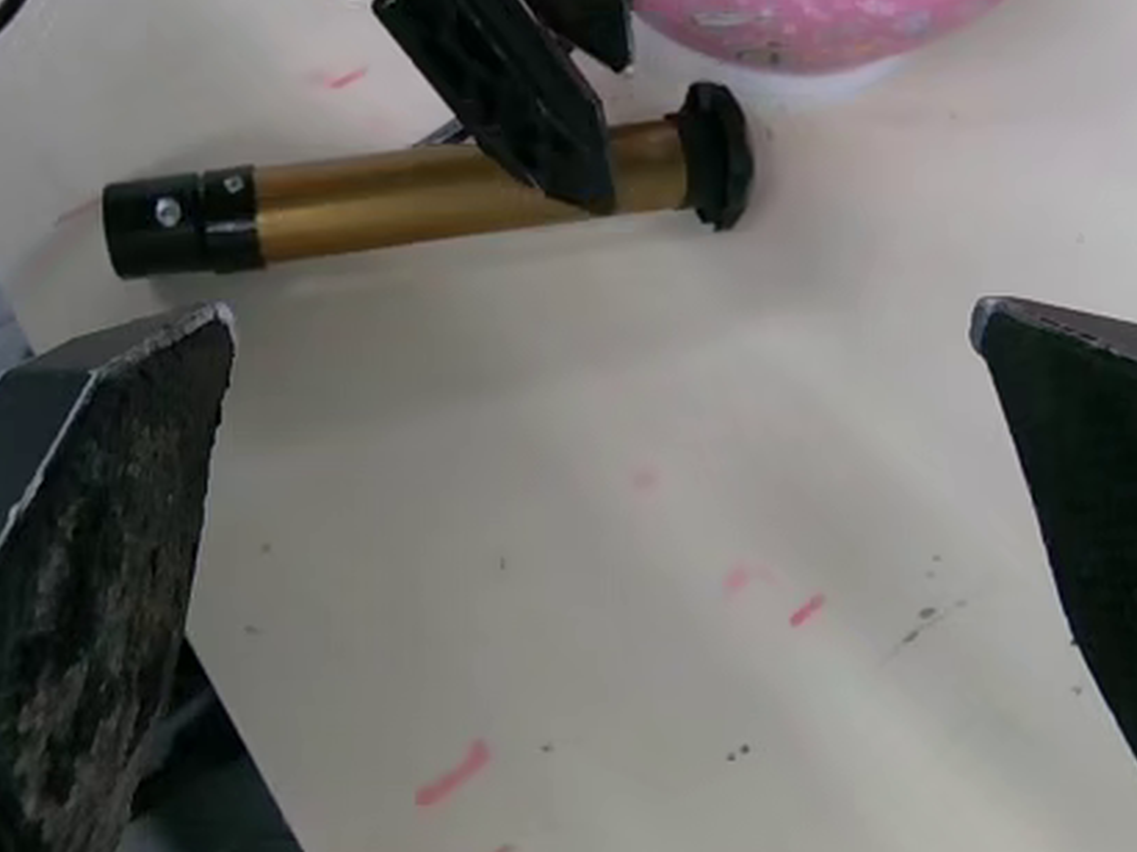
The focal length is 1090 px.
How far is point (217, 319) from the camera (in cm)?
10.2
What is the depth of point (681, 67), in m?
0.36
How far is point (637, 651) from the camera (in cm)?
26.6
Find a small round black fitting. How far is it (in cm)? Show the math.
Position in the image: (712, 123)
Endpoints: (701, 83), (729, 227)
Span in pixels = sqrt((729 - 701)^2 + (227 - 83)^2) = 147 px
Real span: about 4.3 cm
Distance = focal length * real span / span in pixels = 1090 * 4.3 / 147 = 31.9 cm
